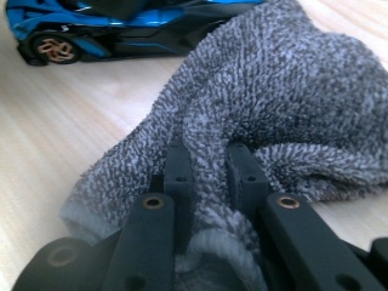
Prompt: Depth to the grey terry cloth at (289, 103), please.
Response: Around 8.2 centimeters.

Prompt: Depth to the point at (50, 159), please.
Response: Around 12.4 centimeters.

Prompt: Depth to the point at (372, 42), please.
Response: Around 15.4 centimeters.

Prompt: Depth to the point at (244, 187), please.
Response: Around 7.1 centimeters.

